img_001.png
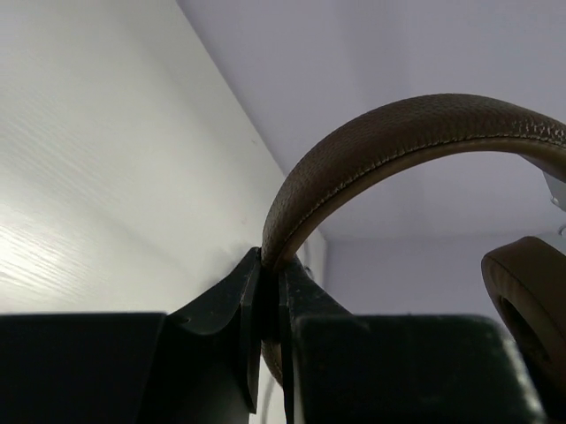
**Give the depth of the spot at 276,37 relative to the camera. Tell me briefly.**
About 51.8 cm from the camera.

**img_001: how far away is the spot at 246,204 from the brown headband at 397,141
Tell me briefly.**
Around 52.7 cm, point to point.

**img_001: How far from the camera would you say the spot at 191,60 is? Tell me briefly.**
49.9 cm, roughly.

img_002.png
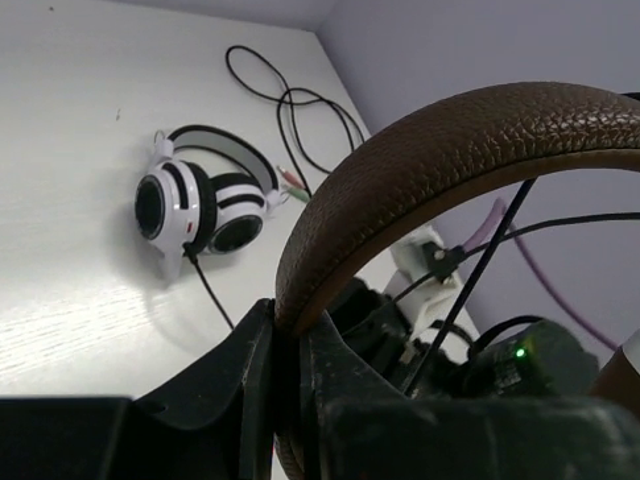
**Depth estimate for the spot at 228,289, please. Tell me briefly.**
Looks like 59.0 cm.

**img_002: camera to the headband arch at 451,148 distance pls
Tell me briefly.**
Approximately 10.3 cm.

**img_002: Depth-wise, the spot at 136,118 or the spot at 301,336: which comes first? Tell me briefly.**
That would be the spot at 301,336.

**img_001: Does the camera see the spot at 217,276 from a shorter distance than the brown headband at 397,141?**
No.

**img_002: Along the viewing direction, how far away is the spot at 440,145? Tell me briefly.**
Roughly 10.5 cm.

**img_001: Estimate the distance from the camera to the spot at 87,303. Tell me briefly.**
It's about 32.3 cm away.

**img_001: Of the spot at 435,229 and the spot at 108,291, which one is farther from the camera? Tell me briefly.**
The spot at 435,229, it's more distant.

